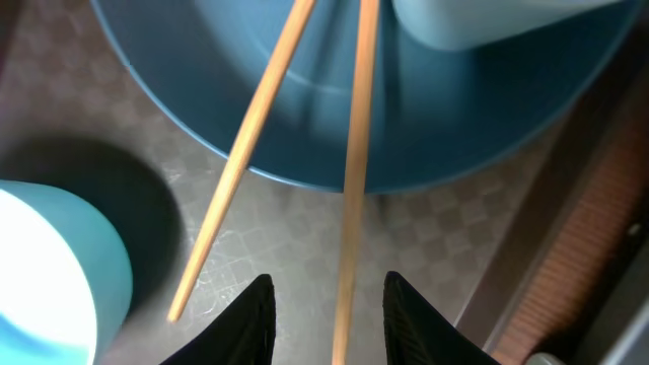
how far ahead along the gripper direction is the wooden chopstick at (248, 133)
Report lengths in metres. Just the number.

0.040

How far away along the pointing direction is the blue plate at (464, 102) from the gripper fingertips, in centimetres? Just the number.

7.1

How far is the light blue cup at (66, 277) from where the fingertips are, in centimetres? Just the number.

15.9

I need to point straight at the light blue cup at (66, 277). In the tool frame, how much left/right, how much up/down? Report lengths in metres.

left by 0.137, then down by 0.048

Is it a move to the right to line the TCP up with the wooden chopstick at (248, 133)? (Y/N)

N.

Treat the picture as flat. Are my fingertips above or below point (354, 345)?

Above.

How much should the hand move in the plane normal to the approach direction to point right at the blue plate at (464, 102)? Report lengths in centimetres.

right by 6.1, then up by 4.3

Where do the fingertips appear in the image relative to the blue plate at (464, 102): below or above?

Below.

